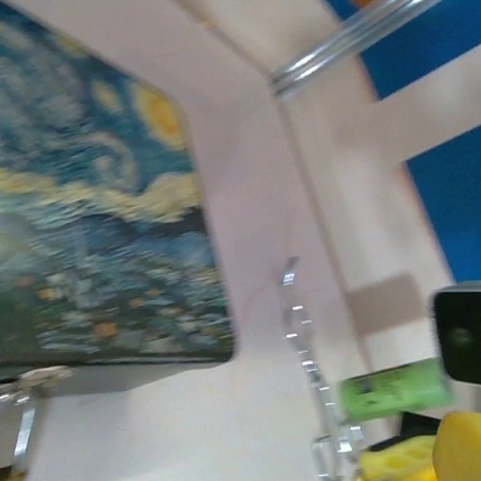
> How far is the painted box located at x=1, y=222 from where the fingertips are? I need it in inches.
Estimated at 4.8 inches.
